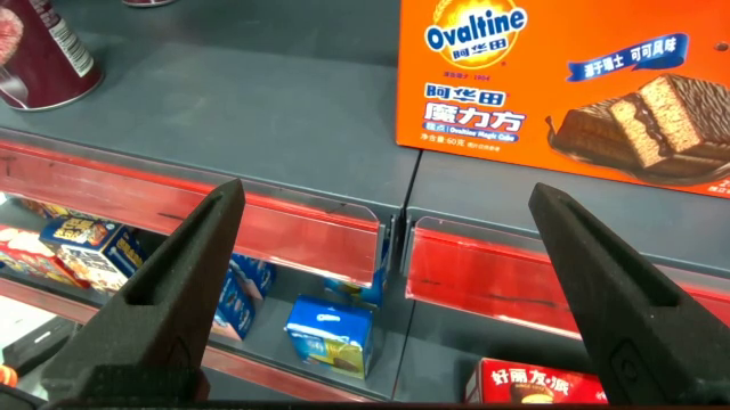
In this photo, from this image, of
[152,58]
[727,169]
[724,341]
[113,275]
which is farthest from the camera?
[113,275]

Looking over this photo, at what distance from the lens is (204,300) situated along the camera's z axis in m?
0.09

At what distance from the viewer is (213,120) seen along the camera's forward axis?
0.25 m

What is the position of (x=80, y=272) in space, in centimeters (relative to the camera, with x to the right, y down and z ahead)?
(-41.9, 10.1, 54.9)

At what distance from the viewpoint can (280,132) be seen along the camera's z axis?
24.0 centimetres

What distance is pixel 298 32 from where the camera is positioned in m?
0.33

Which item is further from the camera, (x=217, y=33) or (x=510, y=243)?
(x=217, y=33)

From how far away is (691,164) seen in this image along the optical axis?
0.18 m

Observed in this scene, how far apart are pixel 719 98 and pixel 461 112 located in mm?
105

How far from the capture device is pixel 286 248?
218 mm

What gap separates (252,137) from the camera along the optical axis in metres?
0.24

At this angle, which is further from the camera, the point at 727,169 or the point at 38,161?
the point at 38,161

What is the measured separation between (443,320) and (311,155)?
0.40 metres

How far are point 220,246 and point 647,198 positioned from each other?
0.20 m

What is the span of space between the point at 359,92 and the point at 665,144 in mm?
178

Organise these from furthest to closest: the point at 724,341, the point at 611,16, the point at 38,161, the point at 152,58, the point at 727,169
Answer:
the point at 152,58, the point at 38,161, the point at 727,169, the point at 611,16, the point at 724,341

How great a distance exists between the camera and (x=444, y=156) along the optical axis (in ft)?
0.72

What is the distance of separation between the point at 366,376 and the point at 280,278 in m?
0.20

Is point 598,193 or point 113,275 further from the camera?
point 113,275

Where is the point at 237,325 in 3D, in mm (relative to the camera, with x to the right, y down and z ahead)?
(-174, 168, 516)

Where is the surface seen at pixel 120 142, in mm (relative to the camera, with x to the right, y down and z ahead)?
(-158, -40, 242)

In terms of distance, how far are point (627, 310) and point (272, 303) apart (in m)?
0.54

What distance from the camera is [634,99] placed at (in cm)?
16.4
